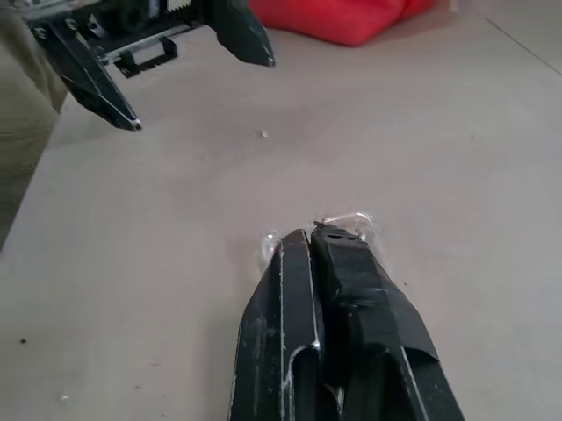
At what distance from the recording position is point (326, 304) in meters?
0.064

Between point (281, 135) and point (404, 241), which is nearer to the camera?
point (404, 241)

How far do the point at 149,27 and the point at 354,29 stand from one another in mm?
166

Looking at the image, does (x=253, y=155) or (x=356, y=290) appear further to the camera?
(x=253, y=155)

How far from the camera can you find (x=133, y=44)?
195 millimetres

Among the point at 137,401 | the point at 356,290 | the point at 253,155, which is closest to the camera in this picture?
the point at 356,290

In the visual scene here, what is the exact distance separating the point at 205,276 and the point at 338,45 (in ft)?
0.767

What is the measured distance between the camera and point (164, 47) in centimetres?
20.7

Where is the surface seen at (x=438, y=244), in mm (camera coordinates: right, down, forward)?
(74, 15, 157)

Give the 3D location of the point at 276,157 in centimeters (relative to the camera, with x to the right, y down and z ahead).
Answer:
(0.0, -3.3, 21.4)

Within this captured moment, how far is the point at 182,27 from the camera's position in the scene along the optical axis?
205mm

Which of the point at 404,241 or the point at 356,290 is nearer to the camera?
the point at 356,290

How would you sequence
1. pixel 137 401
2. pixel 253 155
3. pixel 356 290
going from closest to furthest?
1. pixel 356 290
2. pixel 137 401
3. pixel 253 155

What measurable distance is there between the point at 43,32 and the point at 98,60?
0.025 metres

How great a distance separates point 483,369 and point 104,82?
19.6 centimetres

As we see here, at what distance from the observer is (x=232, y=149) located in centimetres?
22.7

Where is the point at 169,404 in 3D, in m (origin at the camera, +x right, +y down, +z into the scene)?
(-0.042, 0.077, 0.136)

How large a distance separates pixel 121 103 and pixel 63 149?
5.81 inches

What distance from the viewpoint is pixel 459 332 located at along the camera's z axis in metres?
0.132

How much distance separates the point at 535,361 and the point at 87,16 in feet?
0.817

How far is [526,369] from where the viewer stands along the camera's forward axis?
120 millimetres

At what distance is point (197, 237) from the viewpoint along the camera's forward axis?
0.186 m

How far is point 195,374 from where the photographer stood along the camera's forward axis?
0.462 ft
